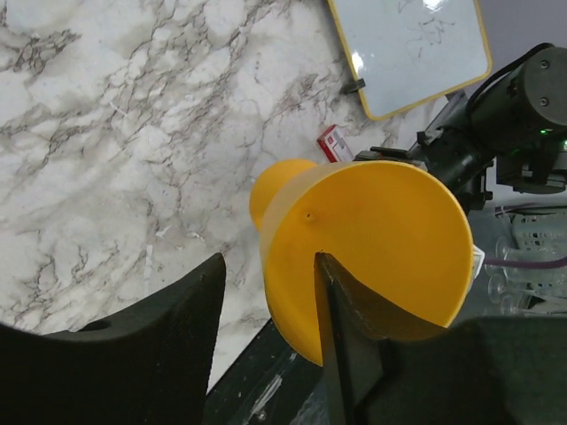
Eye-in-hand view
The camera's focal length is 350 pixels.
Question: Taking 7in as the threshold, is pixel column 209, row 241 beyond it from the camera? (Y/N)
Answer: Y.

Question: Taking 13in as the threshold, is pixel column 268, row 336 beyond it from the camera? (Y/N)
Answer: Y.

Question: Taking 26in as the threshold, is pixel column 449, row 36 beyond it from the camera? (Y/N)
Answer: N.

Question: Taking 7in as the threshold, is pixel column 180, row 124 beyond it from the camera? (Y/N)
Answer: Y.

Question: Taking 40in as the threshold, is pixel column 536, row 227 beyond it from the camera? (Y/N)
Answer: N.

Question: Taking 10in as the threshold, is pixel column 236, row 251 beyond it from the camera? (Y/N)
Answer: Y.

